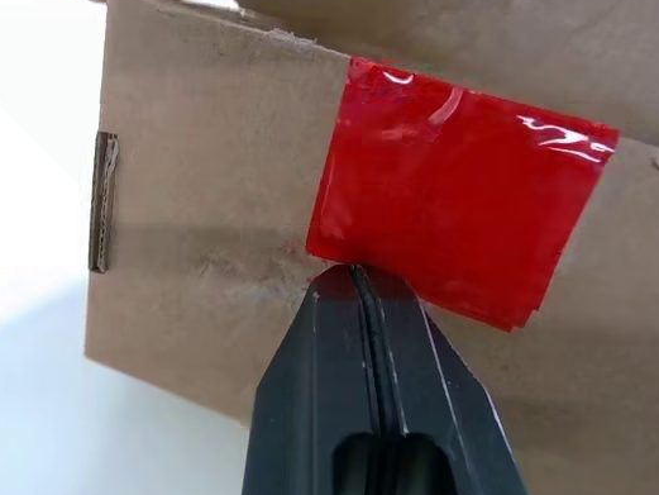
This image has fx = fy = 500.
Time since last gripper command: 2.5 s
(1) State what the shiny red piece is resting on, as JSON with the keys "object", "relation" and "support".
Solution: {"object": "shiny red piece", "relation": "on", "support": "brown cardboard"}
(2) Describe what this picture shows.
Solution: A dark gripper with its fingers closed is at the edge of a shiny red square of tape or plastic lying on brown cardboard, with a white area to the left.
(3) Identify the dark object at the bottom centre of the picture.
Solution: It is a dark gripper with its two fingers closed together.
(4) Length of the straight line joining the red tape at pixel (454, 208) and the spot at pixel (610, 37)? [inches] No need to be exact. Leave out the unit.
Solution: 2
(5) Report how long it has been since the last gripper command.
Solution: It has been 2.5 s since the last gripper command.
